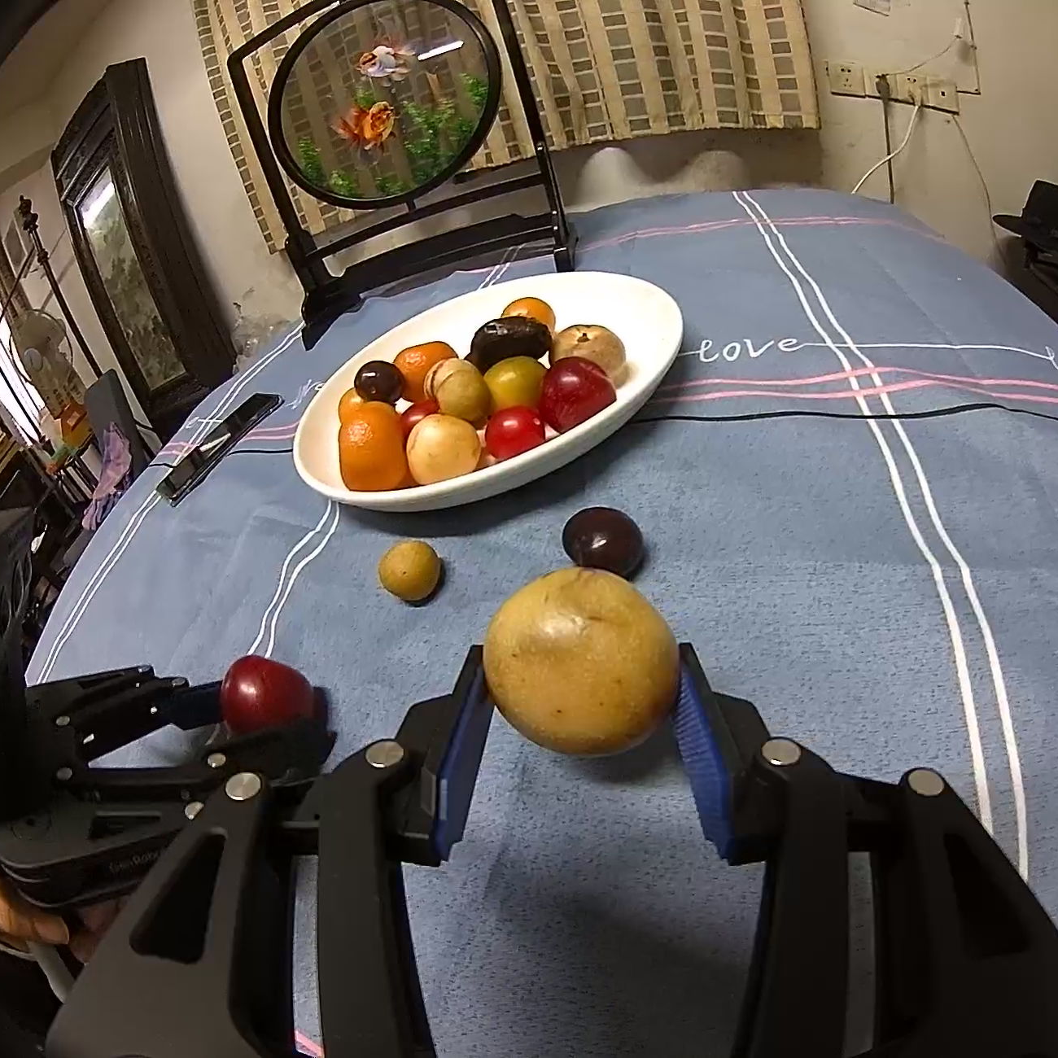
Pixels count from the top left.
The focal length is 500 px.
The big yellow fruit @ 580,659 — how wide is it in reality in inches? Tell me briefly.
1.7 inches, roughly.
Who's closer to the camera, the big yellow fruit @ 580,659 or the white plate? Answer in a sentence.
The nearer one is the big yellow fruit.
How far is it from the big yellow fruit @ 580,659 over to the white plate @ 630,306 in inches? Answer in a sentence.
That's roughly 11.2 inches.
